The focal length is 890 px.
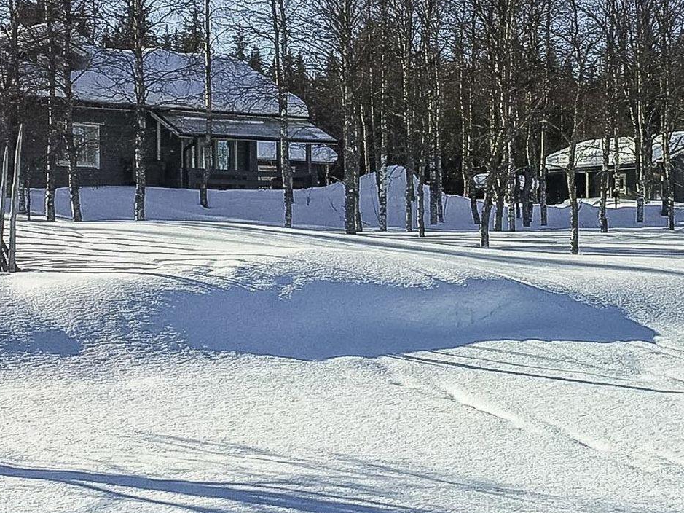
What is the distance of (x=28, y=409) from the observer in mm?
8900

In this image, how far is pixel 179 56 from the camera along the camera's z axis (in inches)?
1650

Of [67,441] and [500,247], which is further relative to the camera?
[500,247]

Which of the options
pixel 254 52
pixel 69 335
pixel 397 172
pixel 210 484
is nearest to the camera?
pixel 210 484

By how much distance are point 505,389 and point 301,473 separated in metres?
3.30

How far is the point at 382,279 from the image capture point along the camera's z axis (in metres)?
13.1

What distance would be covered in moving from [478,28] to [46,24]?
511 inches

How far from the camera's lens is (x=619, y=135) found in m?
37.1

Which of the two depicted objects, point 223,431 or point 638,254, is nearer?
point 223,431

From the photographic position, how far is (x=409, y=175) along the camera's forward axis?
28568 millimetres

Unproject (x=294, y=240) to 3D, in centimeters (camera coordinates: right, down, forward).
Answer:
(-92, -36, 1861)

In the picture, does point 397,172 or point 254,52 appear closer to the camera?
point 397,172

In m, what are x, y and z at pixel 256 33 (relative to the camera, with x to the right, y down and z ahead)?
(-2.52, -6.74, 27.07)

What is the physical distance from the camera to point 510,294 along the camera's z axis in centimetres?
1316

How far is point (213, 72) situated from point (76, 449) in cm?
3331

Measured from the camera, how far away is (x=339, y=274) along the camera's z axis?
1320cm

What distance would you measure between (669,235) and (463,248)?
9.85 m

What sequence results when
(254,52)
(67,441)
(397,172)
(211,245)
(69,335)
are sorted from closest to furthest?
(67,441), (69,335), (211,245), (397,172), (254,52)

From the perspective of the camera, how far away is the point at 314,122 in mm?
43626

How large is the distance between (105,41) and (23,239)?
11.1m

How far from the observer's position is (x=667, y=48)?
29493 millimetres

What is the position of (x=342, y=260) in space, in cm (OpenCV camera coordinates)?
(3, 5, 1388)

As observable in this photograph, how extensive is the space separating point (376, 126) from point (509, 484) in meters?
30.2
